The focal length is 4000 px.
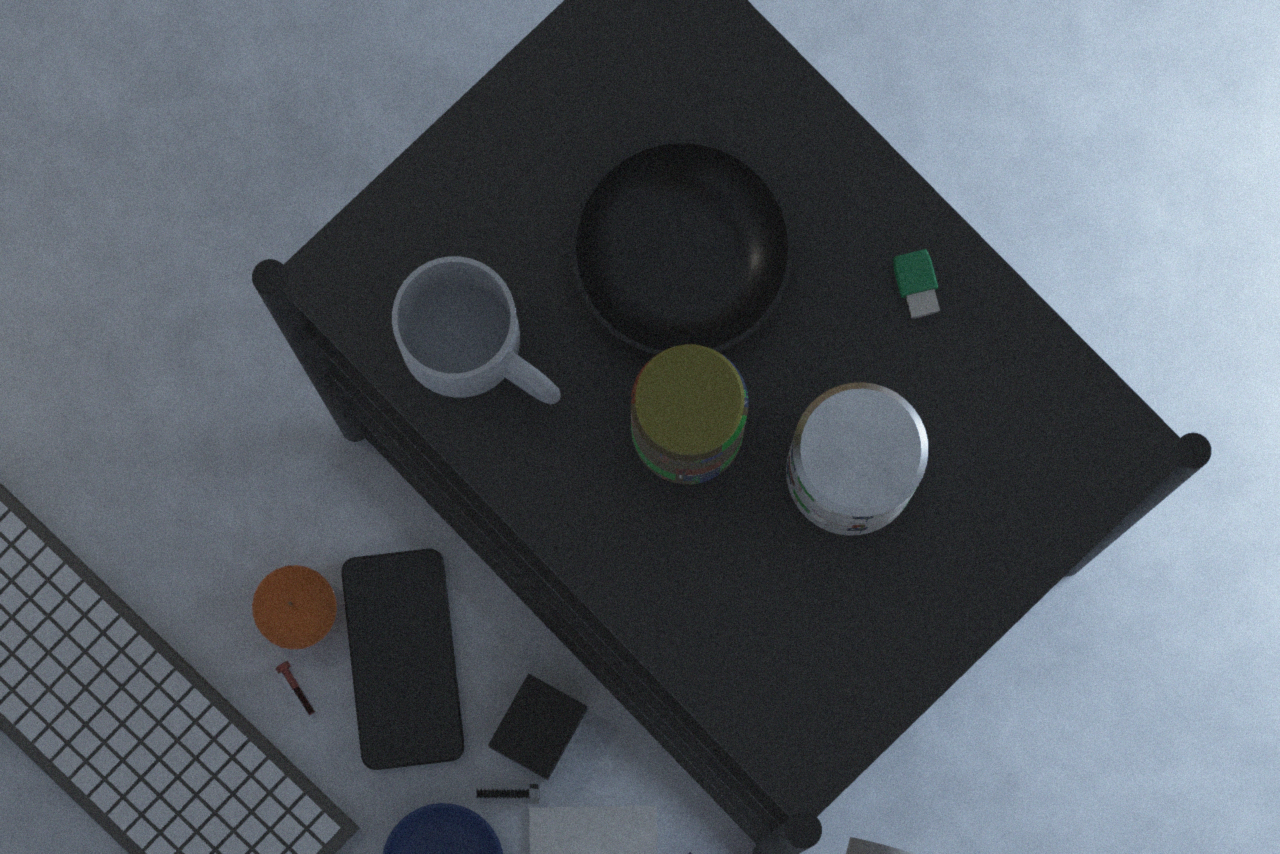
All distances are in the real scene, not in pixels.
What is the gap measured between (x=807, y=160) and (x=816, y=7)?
28.90 inches

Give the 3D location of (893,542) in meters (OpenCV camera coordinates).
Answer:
(0.145, 0.066, 2.286)

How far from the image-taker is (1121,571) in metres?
2.975

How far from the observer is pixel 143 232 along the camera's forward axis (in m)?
3.008

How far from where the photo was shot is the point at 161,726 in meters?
2.947

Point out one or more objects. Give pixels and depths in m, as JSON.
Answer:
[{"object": "phone", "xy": [402, 659], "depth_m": 2.959}, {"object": "plug", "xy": [917, 282], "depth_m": 2.293}]

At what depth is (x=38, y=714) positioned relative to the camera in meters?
2.948

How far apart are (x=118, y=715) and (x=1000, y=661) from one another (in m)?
0.652

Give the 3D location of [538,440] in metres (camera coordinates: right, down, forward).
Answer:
(-0.058, 0.008, 2.294)

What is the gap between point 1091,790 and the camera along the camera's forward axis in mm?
2954

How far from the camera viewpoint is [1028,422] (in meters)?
2.295

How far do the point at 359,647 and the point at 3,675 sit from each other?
26.2 centimetres

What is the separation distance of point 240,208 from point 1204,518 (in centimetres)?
75.7

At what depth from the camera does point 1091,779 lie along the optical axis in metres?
2.955

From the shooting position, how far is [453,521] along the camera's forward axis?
2.966m
